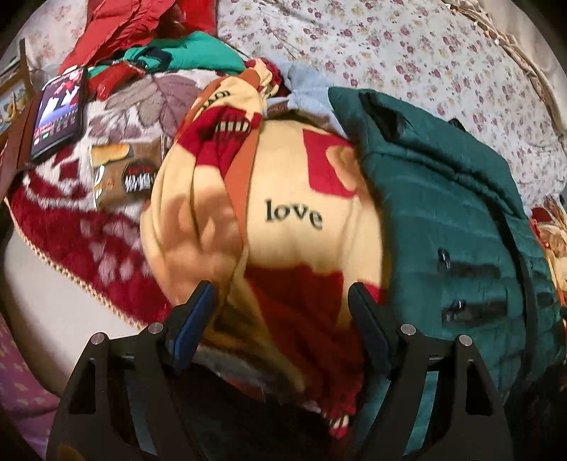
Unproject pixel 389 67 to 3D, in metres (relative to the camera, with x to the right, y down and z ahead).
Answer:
(0.270, -0.408, 0.375)

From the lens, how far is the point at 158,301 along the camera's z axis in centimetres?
15.1

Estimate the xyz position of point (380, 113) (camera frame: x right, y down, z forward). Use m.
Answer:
(0.124, -0.148, 0.223)

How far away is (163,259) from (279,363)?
0.102 meters

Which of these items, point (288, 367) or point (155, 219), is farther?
point (155, 219)

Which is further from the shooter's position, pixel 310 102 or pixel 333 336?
pixel 310 102

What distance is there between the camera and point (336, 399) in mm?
111

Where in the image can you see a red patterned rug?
(71, 220)

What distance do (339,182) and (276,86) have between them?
294 millimetres

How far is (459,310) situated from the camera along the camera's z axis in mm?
122

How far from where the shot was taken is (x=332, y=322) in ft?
0.437

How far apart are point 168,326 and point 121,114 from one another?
9.27 inches

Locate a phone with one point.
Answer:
[59,114]

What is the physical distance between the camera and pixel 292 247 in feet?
0.546

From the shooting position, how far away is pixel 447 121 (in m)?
0.383

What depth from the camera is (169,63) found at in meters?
0.227

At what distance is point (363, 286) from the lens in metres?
0.101

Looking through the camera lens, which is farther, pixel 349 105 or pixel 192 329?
pixel 349 105

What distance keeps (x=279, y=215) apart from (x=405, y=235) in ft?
0.348
